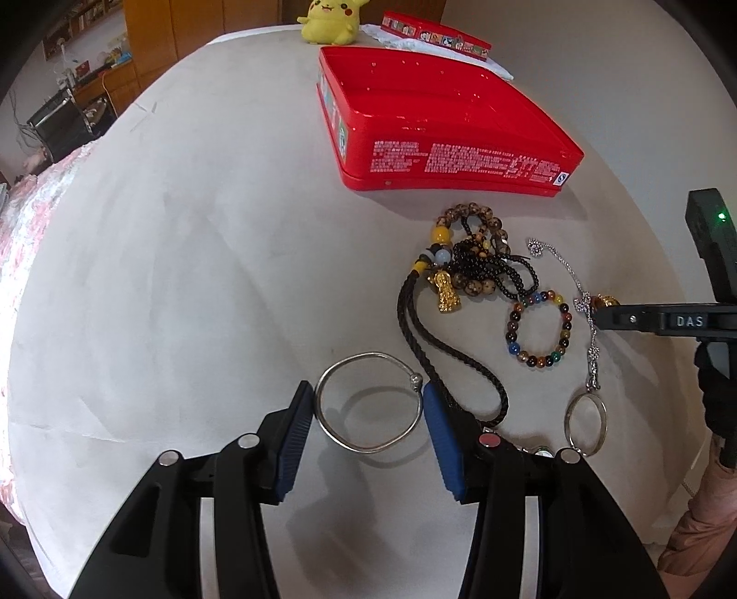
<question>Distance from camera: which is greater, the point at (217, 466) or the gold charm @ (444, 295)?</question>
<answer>The farther one is the gold charm @ (444, 295).</answer>
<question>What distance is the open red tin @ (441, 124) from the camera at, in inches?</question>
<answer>It's about 6.2 in away.</answer>
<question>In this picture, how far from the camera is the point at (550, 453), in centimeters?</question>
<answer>Somewhere near 13.9 cm.</answer>
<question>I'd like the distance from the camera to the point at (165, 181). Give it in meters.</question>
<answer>Somewhere near 0.192 m.</answer>
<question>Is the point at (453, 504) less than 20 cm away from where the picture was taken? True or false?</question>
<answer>true</answer>
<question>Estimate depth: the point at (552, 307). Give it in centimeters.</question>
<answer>Estimated at 18.8 cm.</answer>
